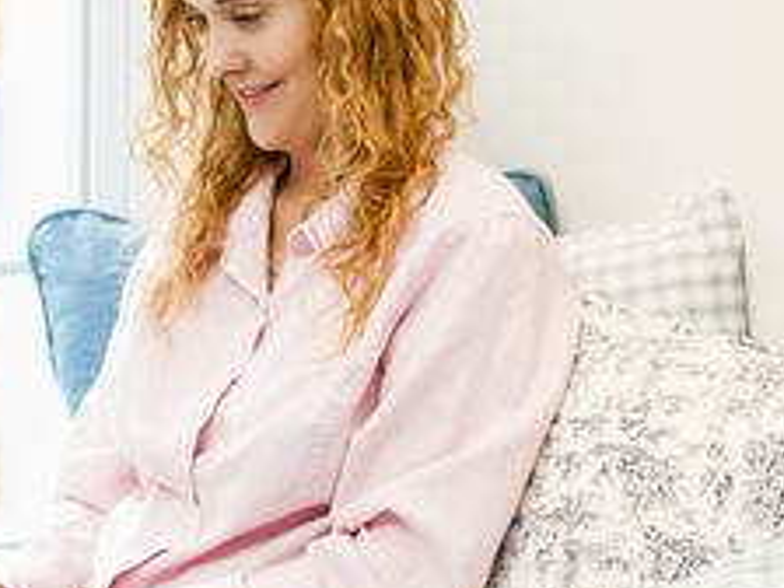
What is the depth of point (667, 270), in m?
3.06
